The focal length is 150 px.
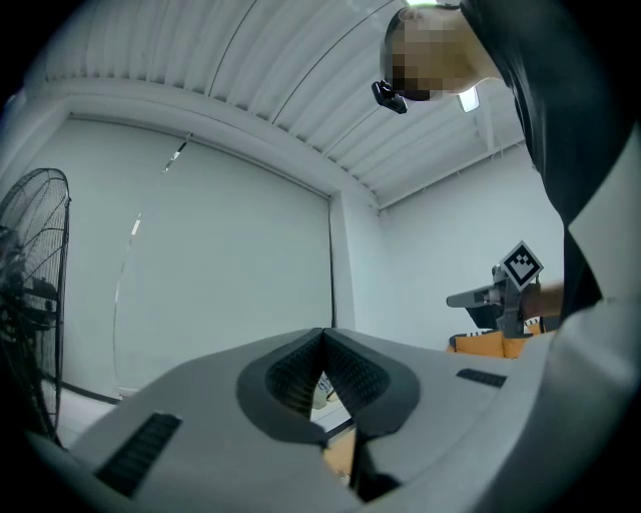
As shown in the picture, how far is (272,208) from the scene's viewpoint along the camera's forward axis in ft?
4.379

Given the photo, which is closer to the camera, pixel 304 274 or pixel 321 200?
pixel 304 274

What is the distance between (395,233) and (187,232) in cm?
239.7

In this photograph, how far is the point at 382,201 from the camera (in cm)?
214.6

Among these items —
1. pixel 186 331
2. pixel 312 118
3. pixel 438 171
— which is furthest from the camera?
pixel 438 171

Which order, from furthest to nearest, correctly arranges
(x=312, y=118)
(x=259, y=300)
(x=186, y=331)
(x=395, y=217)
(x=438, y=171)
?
(x=395, y=217) → (x=438, y=171) → (x=312, y=118) → (x=259, y=300) → (x=186, y=331)

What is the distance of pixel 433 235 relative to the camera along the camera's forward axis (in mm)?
1701

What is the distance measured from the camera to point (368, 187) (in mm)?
2074

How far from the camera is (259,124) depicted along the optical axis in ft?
3.909

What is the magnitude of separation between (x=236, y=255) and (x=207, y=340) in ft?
1.962

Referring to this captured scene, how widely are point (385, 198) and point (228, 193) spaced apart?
204.6 cm

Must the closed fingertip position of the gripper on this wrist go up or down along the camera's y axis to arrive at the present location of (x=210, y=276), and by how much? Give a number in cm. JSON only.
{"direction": "down", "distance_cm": 7.8}

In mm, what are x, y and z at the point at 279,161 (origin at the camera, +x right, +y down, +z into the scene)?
(-427, -987, 1405)

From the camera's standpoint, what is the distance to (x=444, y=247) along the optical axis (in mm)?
1579

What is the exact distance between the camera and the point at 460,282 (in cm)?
137.6

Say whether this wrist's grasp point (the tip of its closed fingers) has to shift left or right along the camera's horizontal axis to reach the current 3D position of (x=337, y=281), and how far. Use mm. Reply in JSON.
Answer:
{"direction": "right", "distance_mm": 160}

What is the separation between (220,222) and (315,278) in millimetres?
950

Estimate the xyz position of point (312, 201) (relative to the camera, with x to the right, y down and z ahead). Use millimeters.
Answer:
(-92, -645, 1738)

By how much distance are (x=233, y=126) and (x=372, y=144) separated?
145.3cm

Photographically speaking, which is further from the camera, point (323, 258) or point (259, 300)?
point (323, 258)

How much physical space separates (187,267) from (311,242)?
43.04 inches

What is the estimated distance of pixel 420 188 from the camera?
5.695 ft

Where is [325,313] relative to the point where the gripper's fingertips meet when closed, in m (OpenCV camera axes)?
(0.033, 0.495, 1.283)

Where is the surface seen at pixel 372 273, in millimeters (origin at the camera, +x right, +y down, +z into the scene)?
(585, 195, 1665)

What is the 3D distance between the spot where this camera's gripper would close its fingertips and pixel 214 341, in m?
1.048

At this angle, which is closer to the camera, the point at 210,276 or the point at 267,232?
the point at 210,276

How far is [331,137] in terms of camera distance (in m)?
1.430
